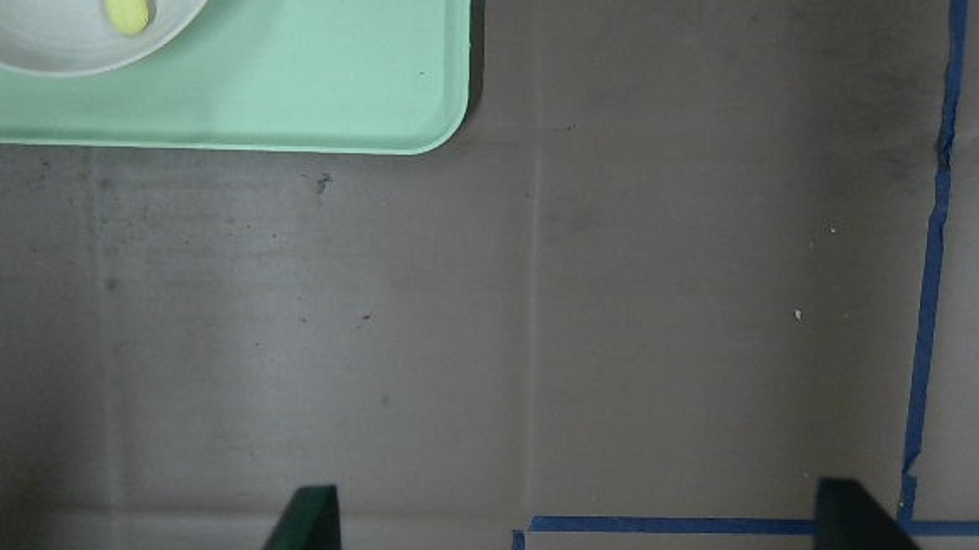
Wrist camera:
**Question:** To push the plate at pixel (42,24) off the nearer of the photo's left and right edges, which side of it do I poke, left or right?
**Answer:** right

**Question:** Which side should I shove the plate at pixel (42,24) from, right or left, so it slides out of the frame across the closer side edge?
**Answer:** right

